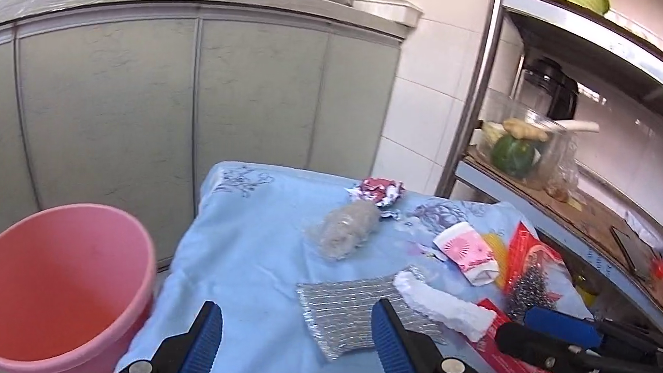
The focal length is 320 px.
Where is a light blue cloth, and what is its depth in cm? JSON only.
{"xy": [260, 367], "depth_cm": 21.4}
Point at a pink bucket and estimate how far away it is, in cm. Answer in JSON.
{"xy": [58, 289], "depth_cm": 32.8}
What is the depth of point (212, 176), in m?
0.44
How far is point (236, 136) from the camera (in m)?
0.80
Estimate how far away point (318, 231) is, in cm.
35.0
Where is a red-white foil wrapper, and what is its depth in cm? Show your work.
Position in the image: (378, 194)
Endpoints: (356, 187), (399, 197)
Size in the image = √((399 − 356)² + (197 − 187)²) = 44 px
Physical size ≈ 5.5 cm
Depth = focal length × physical size ÷ size in the image = 320 × 5.5 ÷ 44 = 40.0 cm
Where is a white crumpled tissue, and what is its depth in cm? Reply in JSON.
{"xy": [441, 304], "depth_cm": 25.6}
